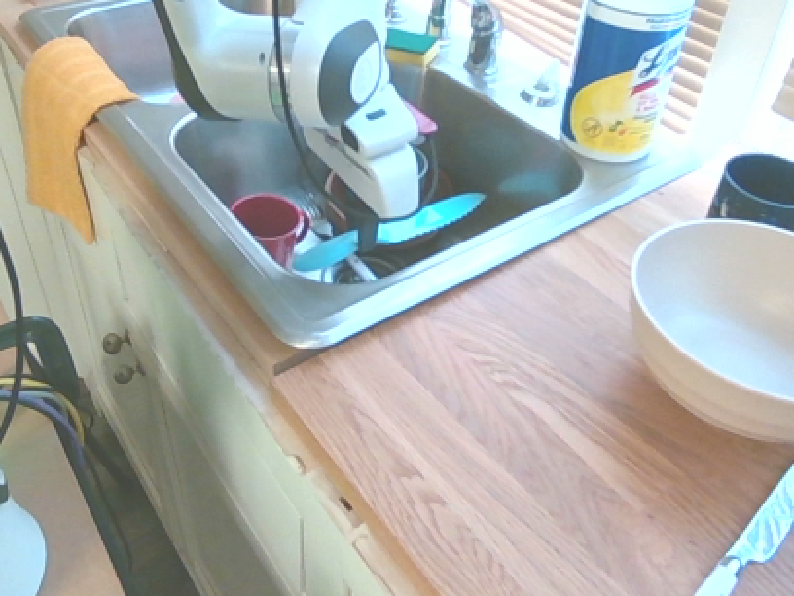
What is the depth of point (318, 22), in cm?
64.8
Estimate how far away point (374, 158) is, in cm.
74.2
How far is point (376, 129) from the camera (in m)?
0.735
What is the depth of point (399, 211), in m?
0.766
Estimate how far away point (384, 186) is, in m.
0.745
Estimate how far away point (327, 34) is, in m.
0.640
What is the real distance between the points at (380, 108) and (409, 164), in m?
0.062
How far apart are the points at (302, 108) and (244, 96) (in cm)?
5.6
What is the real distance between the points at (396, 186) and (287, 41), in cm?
18.8
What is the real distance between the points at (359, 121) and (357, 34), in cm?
10.7
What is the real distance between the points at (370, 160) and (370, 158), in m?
0.002
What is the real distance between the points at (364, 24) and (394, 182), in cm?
15.7
